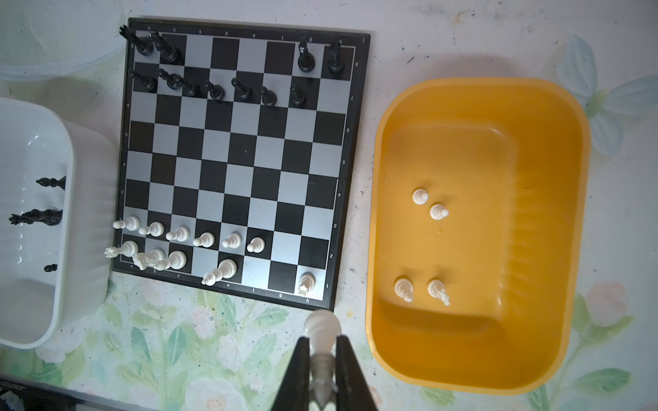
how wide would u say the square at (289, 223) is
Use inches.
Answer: 1.2 in
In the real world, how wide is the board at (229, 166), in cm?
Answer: 27.7 cm
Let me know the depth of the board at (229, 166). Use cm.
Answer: Maybe 26.3 cm.
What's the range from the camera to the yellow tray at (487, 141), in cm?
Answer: Close to 24.3 cm.
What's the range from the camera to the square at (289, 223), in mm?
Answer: The square at (289, 223) sits about 259 mm away.
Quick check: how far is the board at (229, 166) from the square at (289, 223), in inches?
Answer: That's roughly 3.6 in.
